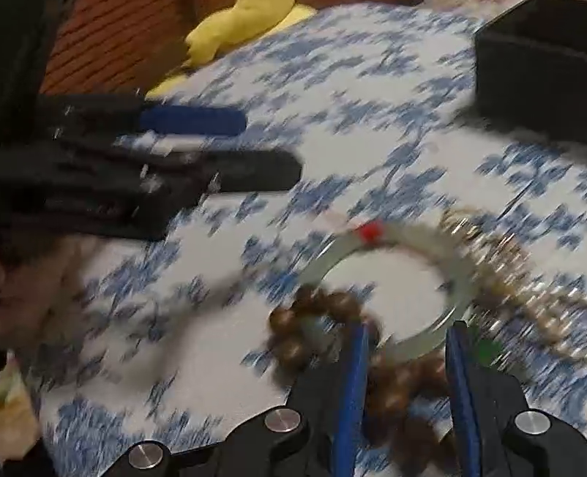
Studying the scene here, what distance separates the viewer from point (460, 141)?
0.25 metres

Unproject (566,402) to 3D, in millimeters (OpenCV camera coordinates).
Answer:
(91, 59, 128)

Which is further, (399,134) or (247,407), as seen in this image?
(399,134)

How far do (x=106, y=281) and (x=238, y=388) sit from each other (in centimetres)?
11.3

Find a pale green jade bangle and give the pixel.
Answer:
(402, 276)

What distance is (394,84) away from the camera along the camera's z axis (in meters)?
0.32

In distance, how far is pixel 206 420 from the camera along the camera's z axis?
0.17 m

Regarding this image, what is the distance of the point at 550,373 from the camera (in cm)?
13.8

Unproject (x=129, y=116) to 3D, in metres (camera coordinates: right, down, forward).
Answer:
(-0.088, -0.061, 0.219)

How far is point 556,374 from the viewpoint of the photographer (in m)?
0.14

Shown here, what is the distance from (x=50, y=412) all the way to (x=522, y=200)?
256mm

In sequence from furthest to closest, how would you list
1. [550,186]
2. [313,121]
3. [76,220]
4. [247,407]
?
1. [313,121]
2. [550,186]
3. [247,407]
4. [76,220]

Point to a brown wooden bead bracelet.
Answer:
(336, 331)

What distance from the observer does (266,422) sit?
0.267ft

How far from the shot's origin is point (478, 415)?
3.03 inches

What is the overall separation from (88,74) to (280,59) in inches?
22.84

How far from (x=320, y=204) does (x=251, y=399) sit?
0.11m

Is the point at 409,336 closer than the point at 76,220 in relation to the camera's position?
No

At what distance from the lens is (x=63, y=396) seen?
18.9cm
